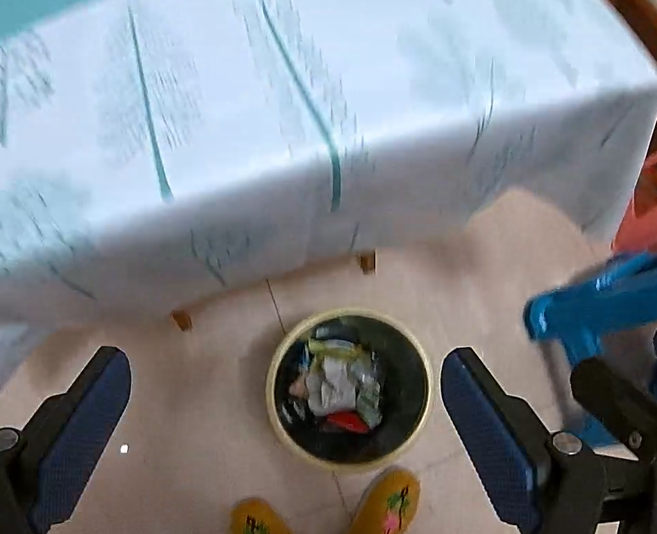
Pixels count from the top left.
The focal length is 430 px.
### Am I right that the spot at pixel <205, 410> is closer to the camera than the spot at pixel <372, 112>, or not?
no

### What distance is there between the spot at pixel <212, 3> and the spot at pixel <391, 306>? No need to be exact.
approx. 71 cm

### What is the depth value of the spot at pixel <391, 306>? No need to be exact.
approx. 86 cm

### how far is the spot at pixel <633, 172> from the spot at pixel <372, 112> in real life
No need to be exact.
approx. 32 cm

